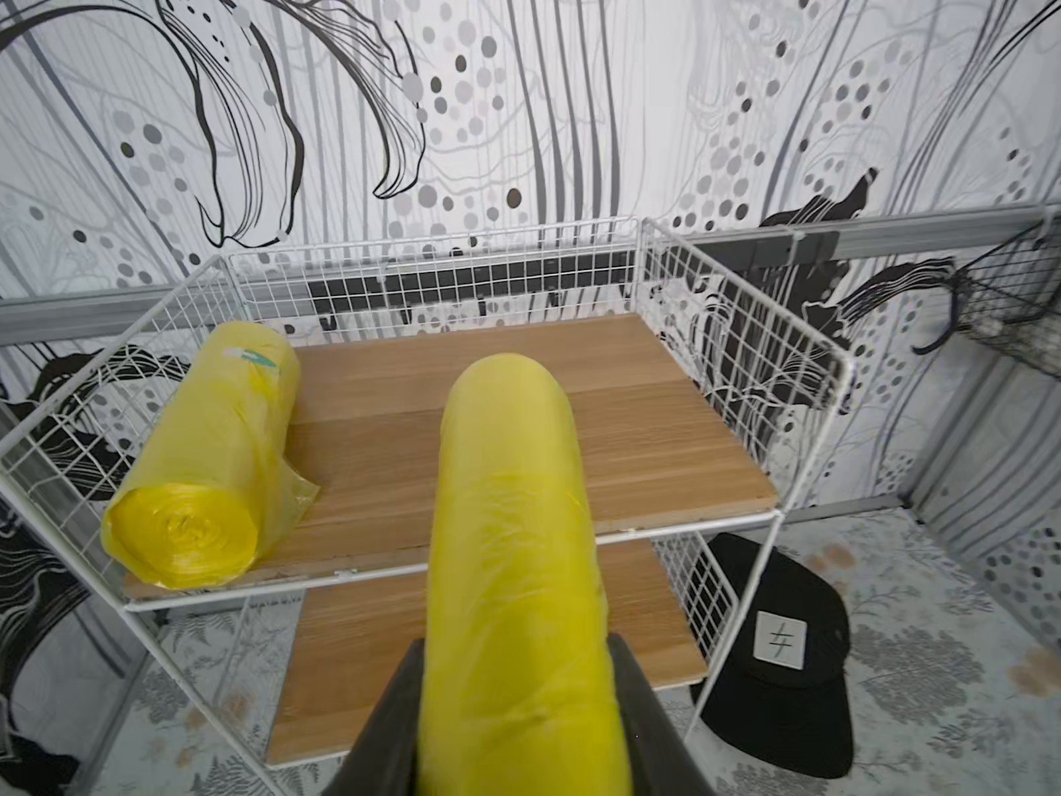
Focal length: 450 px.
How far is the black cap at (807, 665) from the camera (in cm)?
46.2
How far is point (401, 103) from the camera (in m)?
0.369
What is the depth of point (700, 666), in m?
0.300
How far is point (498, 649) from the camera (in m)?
0.073
